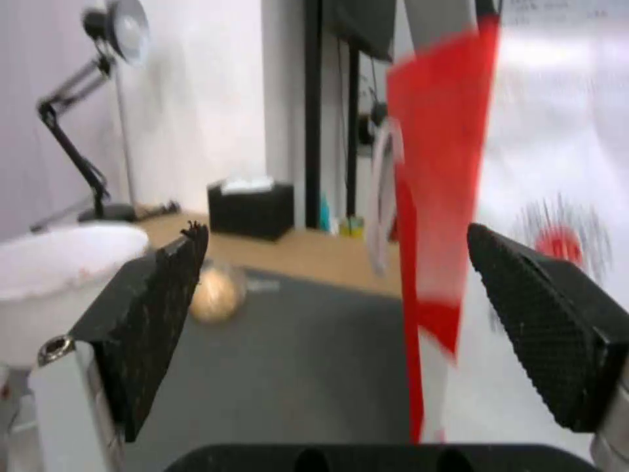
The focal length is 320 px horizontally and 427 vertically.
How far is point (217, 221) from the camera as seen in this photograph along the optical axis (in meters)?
0.845

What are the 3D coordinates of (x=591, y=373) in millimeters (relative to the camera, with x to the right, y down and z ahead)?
(66, 25, 75)

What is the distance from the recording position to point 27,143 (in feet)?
3.493

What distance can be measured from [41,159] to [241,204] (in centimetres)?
84.0

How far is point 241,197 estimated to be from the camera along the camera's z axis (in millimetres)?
800

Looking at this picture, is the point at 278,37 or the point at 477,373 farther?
the point at 278,37

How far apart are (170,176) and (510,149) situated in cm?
103.2

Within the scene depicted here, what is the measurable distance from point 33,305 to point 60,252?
190mm

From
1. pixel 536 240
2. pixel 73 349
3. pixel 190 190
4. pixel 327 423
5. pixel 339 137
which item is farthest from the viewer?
pixel 339 137

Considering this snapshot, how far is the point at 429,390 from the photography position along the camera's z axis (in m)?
0.243

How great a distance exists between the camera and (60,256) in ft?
1.816

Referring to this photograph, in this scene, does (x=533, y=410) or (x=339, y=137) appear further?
(x=339, y=137)

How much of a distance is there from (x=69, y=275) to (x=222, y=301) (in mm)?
294

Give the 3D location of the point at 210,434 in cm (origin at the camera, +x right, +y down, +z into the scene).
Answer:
(-11.7, 16.7, 35.2)

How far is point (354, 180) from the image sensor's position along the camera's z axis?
1.535 meters

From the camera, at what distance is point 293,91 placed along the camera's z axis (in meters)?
1.015

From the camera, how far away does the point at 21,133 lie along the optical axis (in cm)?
104.8

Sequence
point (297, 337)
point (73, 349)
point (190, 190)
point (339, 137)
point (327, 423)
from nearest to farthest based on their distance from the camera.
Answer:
1. point (73, 349)
2. point (327, 423)
3. point (297, 337)
4. point (190, 190)
5. point (339, 137)

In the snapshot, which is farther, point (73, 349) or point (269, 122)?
point (269, 122)

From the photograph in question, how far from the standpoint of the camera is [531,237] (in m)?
0.190

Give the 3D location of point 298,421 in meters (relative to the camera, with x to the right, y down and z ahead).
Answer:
(-0.020, 0.161, 0.365)

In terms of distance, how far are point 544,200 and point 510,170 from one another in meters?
0.023

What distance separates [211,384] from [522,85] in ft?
1.316
